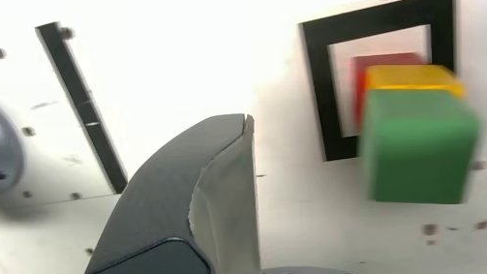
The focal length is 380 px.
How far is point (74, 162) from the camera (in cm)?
33.1
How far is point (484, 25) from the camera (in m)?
0.237
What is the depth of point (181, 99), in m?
0.289
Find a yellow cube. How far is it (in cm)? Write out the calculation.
Pixel: (427, 76)
Endpoints: (367, 74), (460, 82)
Size in the image = √((460 − 367)² + (82 − 74)²) = 93 px
True size ≈ 4.6 cm
Distance = focal length × true size / size in the image = 380 × 4.6 / 93 = 18.8 cm
